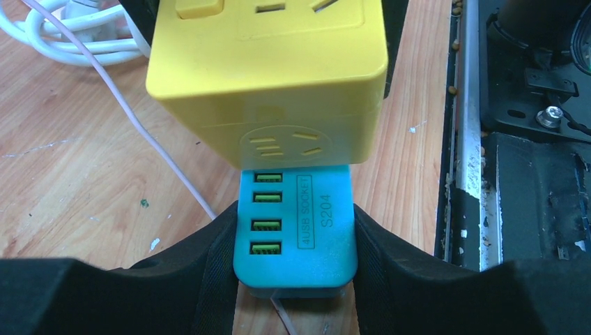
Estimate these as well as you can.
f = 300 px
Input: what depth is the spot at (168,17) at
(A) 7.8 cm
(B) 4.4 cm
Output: (A)
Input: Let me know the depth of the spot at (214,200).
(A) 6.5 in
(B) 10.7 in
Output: (A)
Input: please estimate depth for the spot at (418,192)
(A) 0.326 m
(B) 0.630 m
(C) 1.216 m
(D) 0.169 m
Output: (D)
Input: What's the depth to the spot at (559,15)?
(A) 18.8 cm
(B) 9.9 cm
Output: (A)
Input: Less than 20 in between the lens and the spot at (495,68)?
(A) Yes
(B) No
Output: (A)
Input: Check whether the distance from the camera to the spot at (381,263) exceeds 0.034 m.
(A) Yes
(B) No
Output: (A)
